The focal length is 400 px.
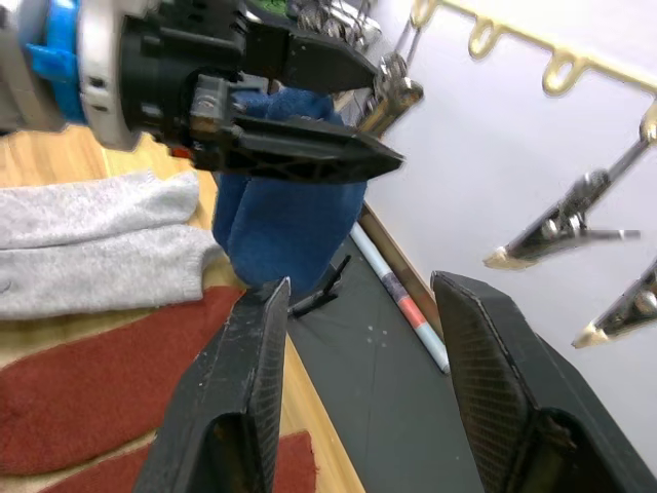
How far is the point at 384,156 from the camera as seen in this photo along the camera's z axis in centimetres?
17.1

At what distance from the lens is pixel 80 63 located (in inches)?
5.07

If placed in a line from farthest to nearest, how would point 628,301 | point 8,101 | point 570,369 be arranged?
point 628,301 → point 8,101 → point 570,369

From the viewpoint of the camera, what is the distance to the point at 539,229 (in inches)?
7.44

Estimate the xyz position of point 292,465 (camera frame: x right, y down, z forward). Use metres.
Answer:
(-0.025, 0.148, 0.265)

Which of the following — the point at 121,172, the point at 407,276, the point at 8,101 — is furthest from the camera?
the point at 407,276

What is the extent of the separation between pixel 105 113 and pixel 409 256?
1.191 metres

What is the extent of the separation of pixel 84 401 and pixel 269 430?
0.805 ft

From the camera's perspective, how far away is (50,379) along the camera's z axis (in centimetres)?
25.5

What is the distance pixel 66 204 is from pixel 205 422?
0.370 meters

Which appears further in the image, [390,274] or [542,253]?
[390,274]

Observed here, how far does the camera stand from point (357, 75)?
0.664 ft

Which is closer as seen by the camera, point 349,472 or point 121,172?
point 349,472

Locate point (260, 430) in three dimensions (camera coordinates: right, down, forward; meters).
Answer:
(-0.011, 0.030, 0.063)

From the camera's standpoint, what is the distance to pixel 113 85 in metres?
0.134

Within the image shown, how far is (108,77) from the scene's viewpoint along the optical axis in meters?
0.132

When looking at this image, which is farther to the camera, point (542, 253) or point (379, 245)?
point (379, 245)

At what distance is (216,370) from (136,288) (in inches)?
11.21

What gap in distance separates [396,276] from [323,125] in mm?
1143

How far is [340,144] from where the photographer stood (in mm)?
170

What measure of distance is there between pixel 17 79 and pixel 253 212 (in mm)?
133

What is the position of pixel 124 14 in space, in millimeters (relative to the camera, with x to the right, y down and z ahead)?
(-69, -77, 132)

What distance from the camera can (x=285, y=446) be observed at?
0.272 m
